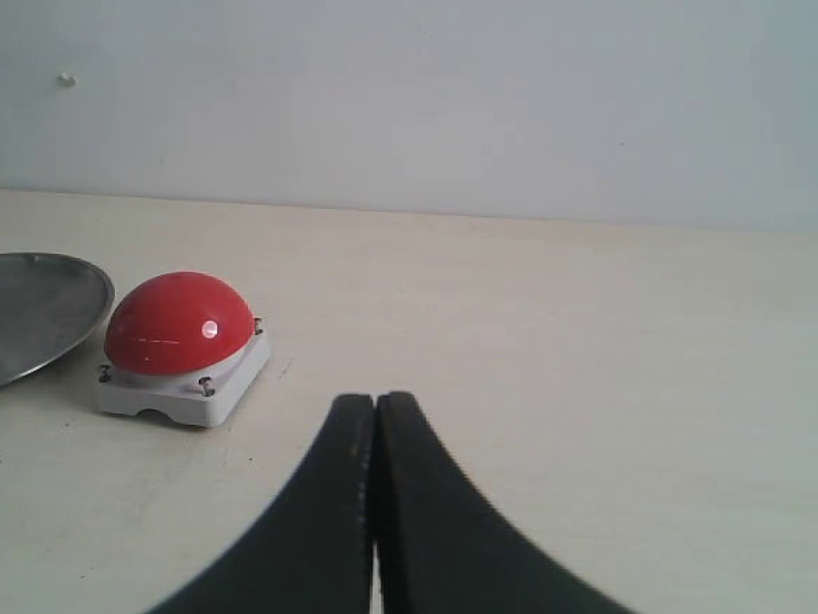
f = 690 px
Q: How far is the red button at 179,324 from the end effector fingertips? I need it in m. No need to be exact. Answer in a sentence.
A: From the fingertips, the distance to the red button at 179,324 comes to 0.31 m.
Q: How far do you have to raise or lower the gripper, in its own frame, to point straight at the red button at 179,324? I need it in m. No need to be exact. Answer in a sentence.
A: The gripper's vertical error to the red button at 179,324, expressed in its own frame, is 0.11 m down.
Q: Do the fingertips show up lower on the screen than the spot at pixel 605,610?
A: No.
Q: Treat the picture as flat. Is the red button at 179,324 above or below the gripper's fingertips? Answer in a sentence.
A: In the picture, the red button at 179,324 is above the gripper's fingertips.
